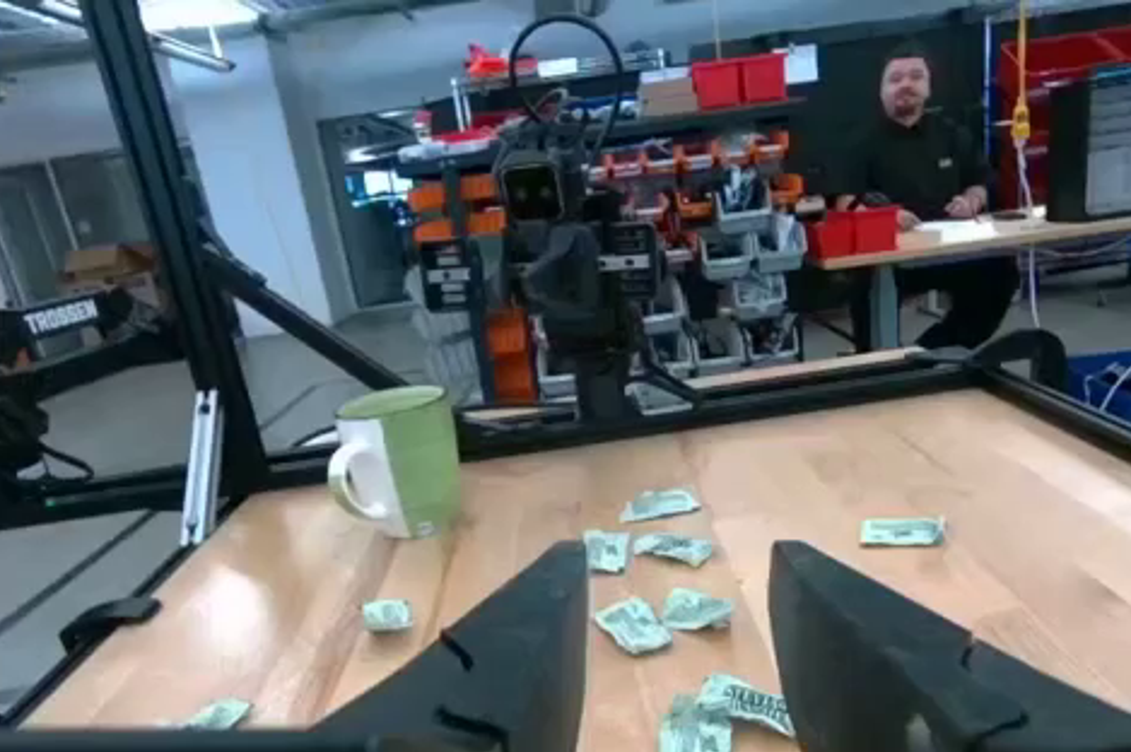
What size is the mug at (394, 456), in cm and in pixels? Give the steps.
True size: about 11.2 cm
Edge pixels: (394, 389), (394, 536)
Apparent size = 536 - 389 = 147 px
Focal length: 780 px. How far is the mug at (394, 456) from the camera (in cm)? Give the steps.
Distance from the camera = focal length * true size / apparent size = 780 * 11.2 / 147 = 59.4 cm
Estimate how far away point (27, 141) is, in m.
4.66
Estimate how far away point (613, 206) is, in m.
0.67
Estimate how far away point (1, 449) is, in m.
0.72
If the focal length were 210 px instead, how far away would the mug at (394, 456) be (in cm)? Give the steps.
Distance from the camera = focal length * true size / apparent size = 210 * 11.2 / 147 = 16.0 cm
